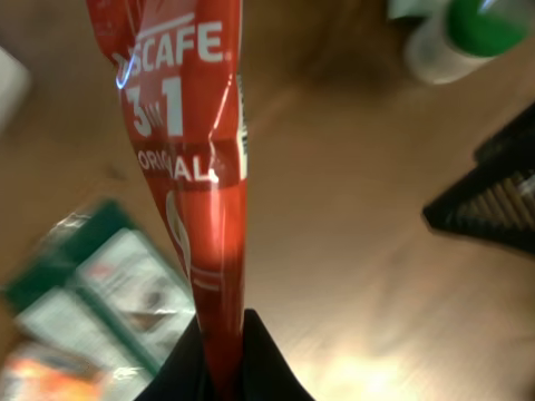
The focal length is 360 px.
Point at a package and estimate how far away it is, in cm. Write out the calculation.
Pixel: (98, 299)
Opposite edges: (62, 350), (152, 246)
Size in the image = sqrt((152 - 62)^2 + (350 - 246)^2) = 138 px
Real size: about 12.3 cm
Distance = focal length * real size / size in the image = 360 * 12.3 / 138 = 32.1 cm
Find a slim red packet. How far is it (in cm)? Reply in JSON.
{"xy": [167, 39], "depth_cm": 5.9}
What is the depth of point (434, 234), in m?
0.372
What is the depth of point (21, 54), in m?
0.354
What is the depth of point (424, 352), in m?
0.362
